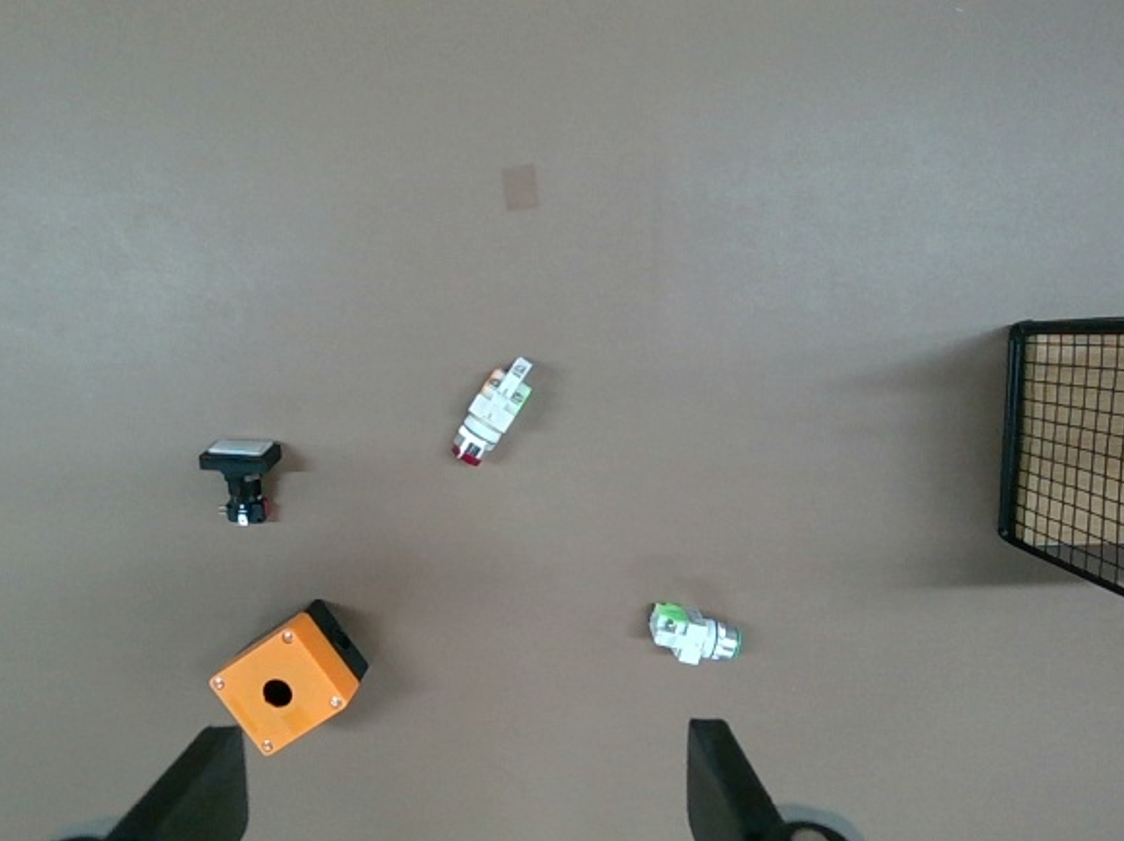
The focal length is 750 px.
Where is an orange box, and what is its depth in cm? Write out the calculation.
Pixel: (295, 679)
Opposite edges: (237, 718), (348, 641)
Size in pixels = √((348 − 237)² + (718 − 641)²) = 135 px
Actual size ≈ 9.4 cm
Depth = focal length × actual size / size in pixels = 750 × 9.4 / 135 = 52.2 cm
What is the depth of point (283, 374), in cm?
56.1
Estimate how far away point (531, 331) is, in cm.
54.4
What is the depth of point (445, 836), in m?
0.621
